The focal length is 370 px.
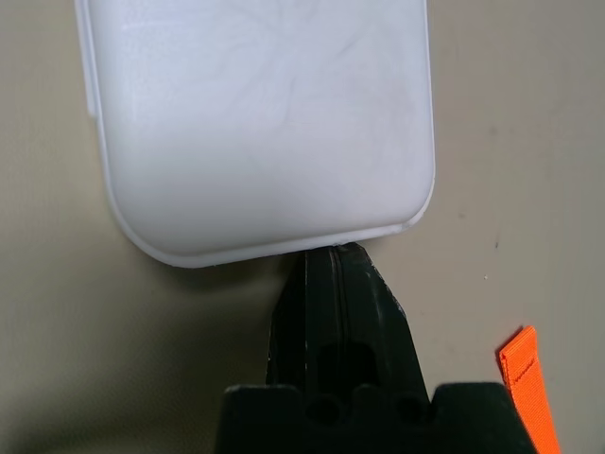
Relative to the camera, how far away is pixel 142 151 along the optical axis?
8.2 cm

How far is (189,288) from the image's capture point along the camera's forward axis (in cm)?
10.0

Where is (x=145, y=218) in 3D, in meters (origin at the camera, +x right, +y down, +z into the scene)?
(-0.034, -0.002, 0.083)

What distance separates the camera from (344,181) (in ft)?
0.33

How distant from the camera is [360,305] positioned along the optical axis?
8.5 cm

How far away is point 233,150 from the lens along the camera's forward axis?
0.287ft

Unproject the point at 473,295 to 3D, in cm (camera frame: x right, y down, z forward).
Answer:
(7.5, 2.9, 15.6)

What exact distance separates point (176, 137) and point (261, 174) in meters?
0.02

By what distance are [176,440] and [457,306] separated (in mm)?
114

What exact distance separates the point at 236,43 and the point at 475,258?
0.420 ft

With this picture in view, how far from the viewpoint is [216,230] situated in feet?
0.28

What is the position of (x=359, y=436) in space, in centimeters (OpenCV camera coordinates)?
(1.0, 3.2, 5.6)

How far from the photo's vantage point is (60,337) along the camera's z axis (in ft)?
0.28

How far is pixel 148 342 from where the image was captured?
9.6 centimetres

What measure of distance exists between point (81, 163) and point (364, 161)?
7.3 centimetres

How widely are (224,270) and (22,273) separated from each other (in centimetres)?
4.6

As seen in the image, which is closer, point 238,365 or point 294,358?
point 294,358

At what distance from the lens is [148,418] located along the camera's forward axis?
0.09 m
